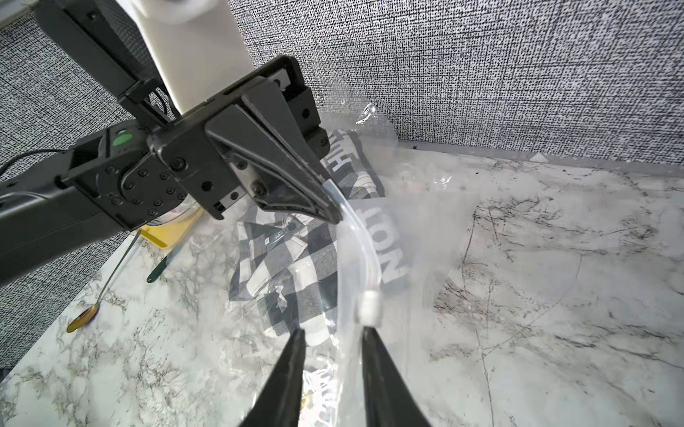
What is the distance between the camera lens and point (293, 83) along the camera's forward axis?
159 millimetres

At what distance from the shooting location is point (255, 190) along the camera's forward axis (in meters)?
0.148

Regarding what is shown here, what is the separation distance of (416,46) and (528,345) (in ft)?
1.320

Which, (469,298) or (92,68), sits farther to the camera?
(469,298)

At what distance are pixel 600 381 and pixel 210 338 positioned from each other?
0.480 metres

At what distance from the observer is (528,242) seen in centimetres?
30.9

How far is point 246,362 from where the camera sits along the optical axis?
1.130 ft

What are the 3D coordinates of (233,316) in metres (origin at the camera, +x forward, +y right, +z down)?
(0.393, -0.164, 0.167)

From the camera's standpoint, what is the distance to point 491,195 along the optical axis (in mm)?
359

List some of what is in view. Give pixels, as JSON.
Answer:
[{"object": "film", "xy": [296, 266]}, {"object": "white slider clip", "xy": [369, 307]}]

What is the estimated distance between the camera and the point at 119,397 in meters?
0.379

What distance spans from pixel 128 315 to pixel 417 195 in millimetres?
590

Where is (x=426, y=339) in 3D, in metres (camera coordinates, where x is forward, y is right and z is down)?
(0.289, 0.113, 0.149)

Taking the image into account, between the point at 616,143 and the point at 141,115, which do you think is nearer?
the point at 141,115

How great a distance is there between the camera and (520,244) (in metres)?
0.311

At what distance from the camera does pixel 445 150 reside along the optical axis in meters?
0.441

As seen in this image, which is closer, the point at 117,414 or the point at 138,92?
the point at 138,92

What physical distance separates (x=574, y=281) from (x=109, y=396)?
26.69 inches
